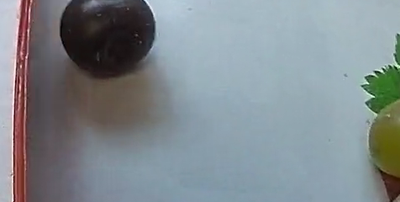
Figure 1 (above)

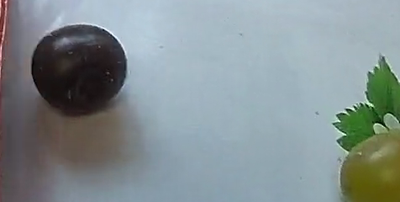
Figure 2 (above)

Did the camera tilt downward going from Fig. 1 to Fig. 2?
no
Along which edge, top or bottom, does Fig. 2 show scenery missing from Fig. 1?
top
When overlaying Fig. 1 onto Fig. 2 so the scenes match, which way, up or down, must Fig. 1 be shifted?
down
